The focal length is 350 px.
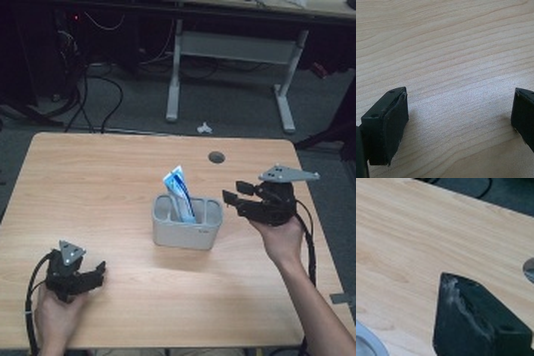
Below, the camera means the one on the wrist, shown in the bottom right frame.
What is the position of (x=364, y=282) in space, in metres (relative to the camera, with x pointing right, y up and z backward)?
(-0.083, -0.015, -0.355)

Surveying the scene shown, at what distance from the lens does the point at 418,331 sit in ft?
1.050

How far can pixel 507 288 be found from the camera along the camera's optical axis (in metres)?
0.375

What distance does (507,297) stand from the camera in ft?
1.199

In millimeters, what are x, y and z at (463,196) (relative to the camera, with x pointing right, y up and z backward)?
(20, 93, -487)

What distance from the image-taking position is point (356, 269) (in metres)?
0.367

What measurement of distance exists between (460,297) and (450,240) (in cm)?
32.6

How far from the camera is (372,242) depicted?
0.402 m

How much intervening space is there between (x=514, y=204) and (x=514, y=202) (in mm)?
11

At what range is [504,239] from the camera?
43.2 centimetres

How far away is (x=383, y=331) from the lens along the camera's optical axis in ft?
1.033

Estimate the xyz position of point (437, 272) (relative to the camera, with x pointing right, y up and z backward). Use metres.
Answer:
(-0.009, -0.006, -0.379)

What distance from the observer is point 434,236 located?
42.2 cm

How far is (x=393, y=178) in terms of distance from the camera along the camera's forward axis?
50.6cm

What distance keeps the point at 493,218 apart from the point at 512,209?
3.975 feet

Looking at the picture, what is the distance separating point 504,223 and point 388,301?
0.187 metres
